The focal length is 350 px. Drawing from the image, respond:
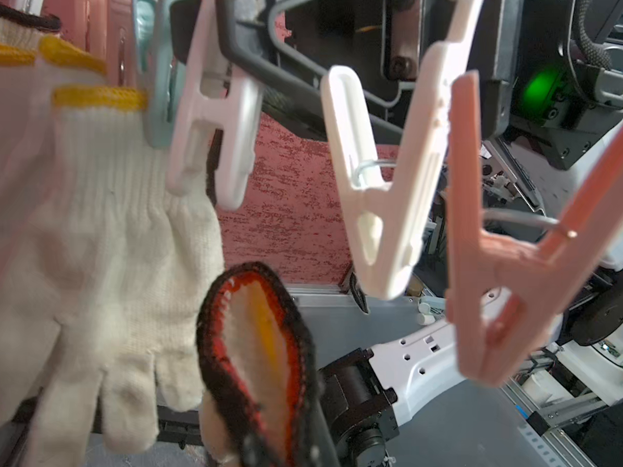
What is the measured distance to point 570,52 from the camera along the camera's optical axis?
7.65 inches

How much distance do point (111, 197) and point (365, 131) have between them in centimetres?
11.0

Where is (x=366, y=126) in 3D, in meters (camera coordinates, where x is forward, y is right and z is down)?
(0.096, 0.015, -0.028)

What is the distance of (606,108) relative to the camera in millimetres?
205

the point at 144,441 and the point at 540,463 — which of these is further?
the point at 540,463

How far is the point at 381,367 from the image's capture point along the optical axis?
0.373 meters

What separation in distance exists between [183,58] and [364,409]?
0.327 m

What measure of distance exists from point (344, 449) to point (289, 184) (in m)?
0.366

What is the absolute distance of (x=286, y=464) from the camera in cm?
6.6

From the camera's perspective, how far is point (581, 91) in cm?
19.6

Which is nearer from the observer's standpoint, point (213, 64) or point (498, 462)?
point (213, 64)

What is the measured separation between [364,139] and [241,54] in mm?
38

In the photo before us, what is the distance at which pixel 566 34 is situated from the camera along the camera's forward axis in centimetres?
18.9

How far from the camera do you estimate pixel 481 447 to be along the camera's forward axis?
586 mm

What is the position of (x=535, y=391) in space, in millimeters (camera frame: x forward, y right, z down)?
(776, 461, 306)

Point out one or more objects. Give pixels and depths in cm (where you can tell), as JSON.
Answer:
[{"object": "white clothespin", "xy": [213, 120], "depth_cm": 9.4}, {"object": "red-black cuff", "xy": [260, 365]}]

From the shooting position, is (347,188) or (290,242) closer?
(347,188)

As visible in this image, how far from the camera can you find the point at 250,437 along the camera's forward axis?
6.9 centimetres
